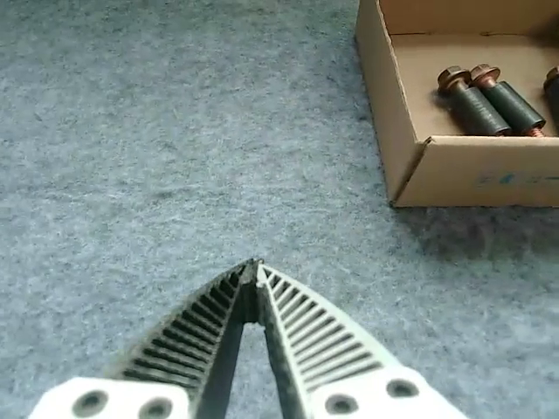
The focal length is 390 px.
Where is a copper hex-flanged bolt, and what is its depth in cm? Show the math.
Position in the image: (527, 122)
Endpoints: (498, 111), (517, 93)
Apparent size = √((517 − 498)² + (111 − 93)²) = 26 px
Real size ≈ 1.5 cm
Distance = focal length × real size / apparent size = 390 × 1.5 / 26 = 22.5 cm
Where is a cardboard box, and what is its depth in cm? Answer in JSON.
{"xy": [438, 166], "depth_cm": 17.5}
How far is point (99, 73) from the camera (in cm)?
25.9
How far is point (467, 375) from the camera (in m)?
0.166
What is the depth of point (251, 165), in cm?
22.3
